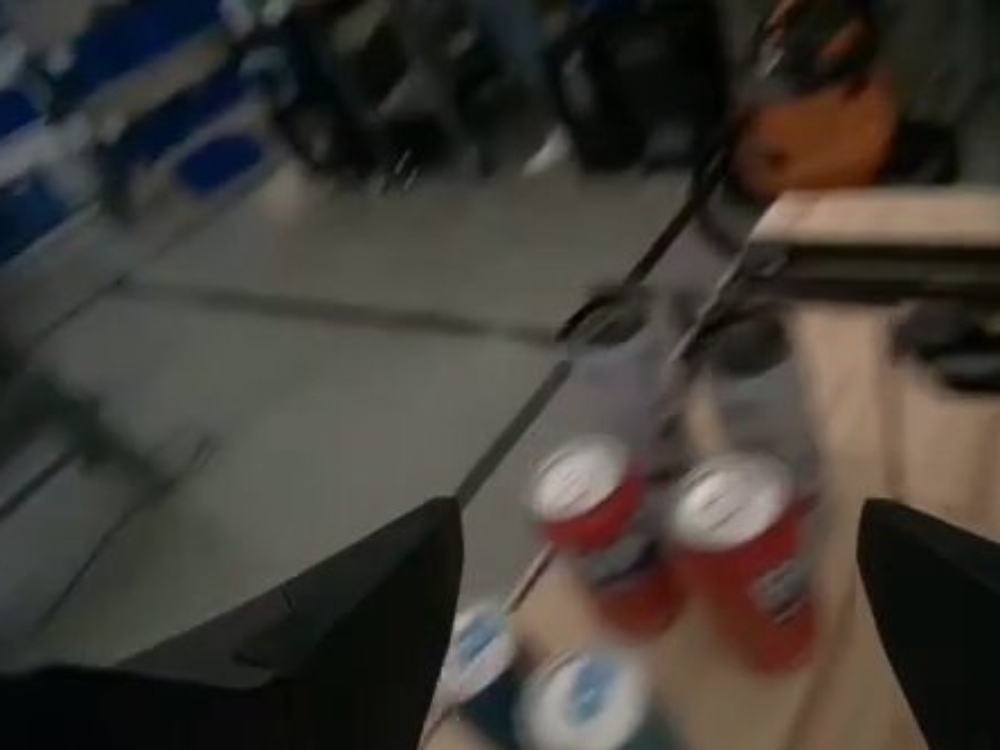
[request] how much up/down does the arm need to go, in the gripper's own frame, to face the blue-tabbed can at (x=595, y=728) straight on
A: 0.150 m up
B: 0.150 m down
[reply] B
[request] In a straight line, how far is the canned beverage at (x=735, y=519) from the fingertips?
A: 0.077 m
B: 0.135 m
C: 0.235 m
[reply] C
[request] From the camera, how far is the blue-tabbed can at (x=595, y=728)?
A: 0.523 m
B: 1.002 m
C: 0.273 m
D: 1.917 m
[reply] C
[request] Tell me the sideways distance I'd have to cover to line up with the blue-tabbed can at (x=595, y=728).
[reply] 0.015 m to the left
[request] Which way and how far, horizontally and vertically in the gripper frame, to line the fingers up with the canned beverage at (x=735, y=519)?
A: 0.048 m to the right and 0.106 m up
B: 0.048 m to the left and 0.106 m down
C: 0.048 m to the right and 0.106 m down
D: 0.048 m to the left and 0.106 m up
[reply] C
